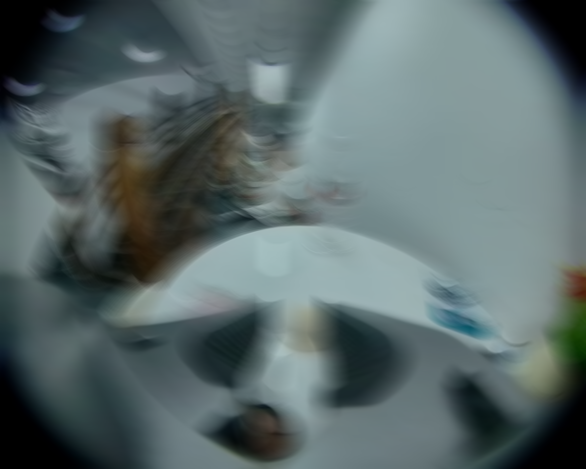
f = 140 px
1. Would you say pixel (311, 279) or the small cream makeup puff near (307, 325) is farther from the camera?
Pixel (311, 279)
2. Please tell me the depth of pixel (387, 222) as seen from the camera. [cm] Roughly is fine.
Approx. 47 centimetres
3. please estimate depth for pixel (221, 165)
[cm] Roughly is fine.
Approx. 219 centimetres
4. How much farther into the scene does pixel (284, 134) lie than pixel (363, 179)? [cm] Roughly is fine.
Approx. 31 centimetres
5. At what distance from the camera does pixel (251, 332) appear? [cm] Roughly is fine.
Approx. 8 centimetres
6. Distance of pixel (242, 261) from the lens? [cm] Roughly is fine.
Approx. 26 centimetres
